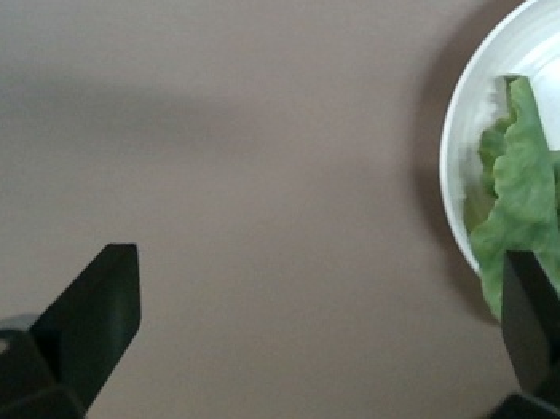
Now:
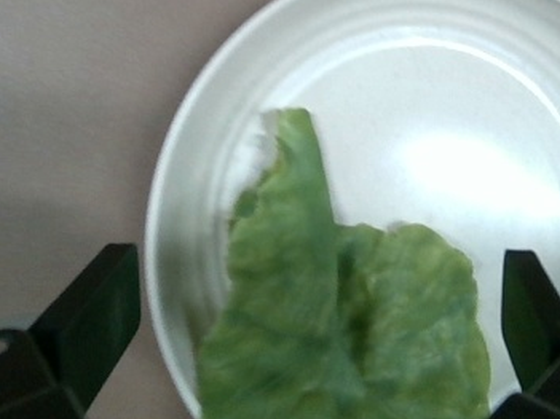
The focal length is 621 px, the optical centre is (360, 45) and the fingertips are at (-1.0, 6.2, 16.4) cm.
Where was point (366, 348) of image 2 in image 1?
out of view
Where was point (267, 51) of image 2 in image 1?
[501, 40]
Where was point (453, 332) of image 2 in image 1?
out of view
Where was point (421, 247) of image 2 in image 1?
out of view
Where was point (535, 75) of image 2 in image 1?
out of view
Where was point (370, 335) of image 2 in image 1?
out of view
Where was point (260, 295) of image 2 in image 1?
[514, 201]
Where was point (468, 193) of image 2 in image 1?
out of view
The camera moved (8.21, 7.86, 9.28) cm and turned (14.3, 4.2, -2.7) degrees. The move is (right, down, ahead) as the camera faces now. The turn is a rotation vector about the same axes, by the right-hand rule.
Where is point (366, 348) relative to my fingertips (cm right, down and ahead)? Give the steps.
Same point in image 1: out of view, so can't triangulate
Depth by eye ≈ 21.7 cm
Right of the camera = (x − centre x) × depth ÷ focal length = (366 − 360) × 21.7 ÷ 621 = 0.2 cm
Down from the camera = (y − centre y) × depth ÷ focal length = (348 − 45) × 21.7 ÷ 621 = 10.6 cm
From the fingertips = (right, down, depth) − fingertips = (0.2, 10.6, 21.7) − (-1.0, 6.2, 16.4) = (1.2, 4.4, 5.3) cm
Between the fingers? no
